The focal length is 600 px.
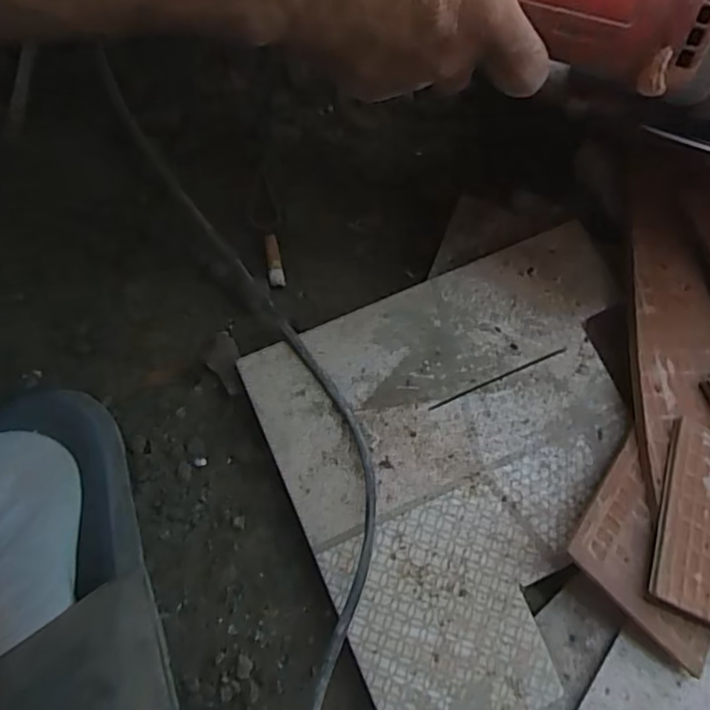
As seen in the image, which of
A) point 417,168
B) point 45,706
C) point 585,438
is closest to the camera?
point 45,706

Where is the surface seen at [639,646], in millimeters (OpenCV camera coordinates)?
(158, 162, 333)

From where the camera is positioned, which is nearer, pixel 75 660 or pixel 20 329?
pixel 75 660

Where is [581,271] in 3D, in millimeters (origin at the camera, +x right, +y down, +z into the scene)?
(149, -55, 395)

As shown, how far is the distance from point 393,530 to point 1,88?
1.359 ft

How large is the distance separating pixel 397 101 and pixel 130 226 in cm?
21.3

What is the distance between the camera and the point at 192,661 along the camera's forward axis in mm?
343

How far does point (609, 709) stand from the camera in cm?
31.9

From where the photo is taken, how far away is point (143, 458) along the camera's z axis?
372mm

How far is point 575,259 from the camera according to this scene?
0.397m

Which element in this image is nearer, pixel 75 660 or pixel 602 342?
pixel 75 660

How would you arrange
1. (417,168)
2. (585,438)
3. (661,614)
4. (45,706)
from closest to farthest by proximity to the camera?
(45,706) → (661,614) → (585,438) → (417,168)

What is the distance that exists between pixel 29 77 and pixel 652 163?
1.445ft

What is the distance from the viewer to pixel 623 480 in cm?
33.7

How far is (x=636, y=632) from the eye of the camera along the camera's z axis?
13.09 inches

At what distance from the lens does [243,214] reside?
0.419 m

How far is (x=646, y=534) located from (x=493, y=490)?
85 millimetres

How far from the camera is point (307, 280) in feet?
1.360

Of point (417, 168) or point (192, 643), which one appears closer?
point (192, 643)

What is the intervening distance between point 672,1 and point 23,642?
0.378m

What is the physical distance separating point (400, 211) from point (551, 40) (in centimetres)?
18.2

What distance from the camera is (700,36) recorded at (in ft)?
0.778

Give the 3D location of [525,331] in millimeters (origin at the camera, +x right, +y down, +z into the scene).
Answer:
(108, -15, 381)
